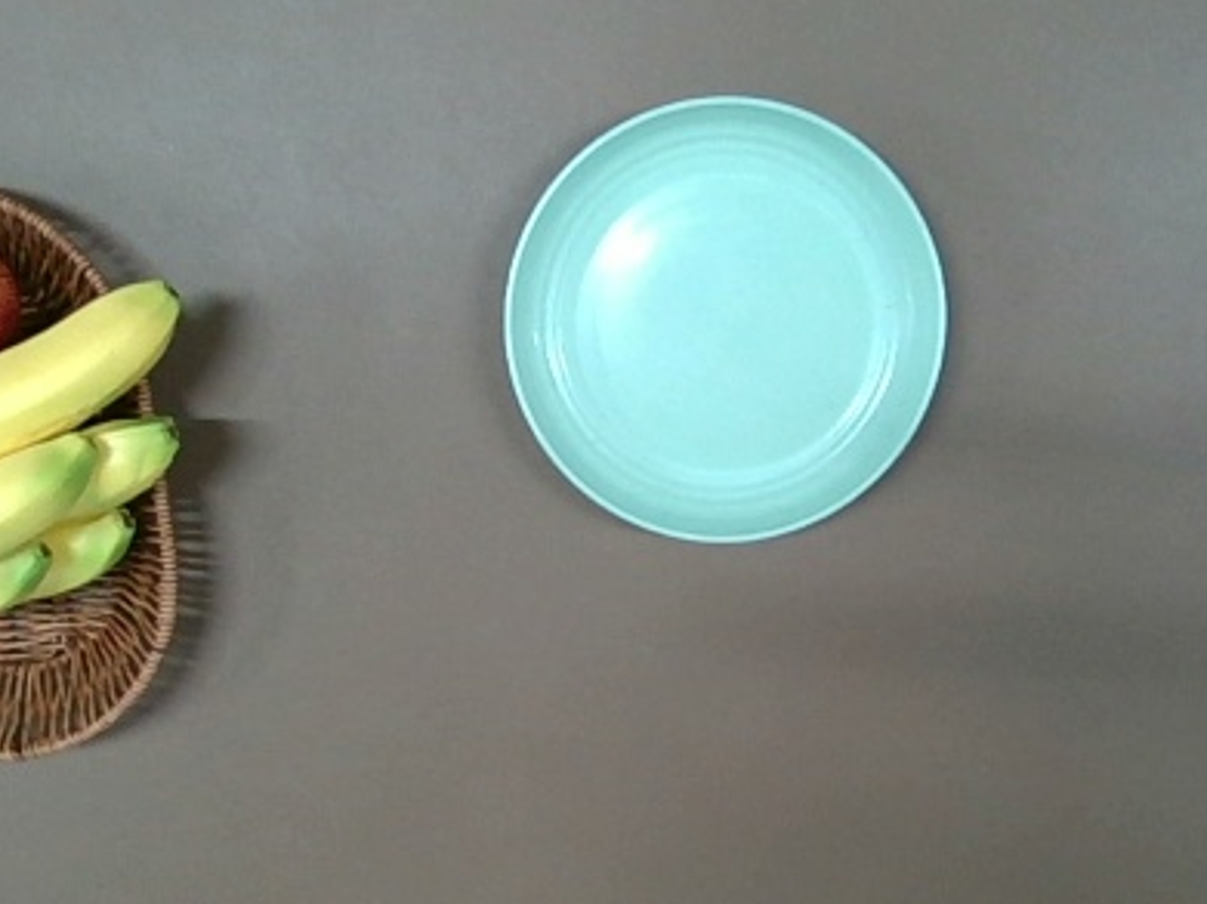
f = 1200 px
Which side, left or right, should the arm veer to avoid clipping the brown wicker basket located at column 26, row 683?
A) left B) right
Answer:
B)
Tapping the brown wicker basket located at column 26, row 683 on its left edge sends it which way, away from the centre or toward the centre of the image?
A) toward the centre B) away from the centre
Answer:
A)
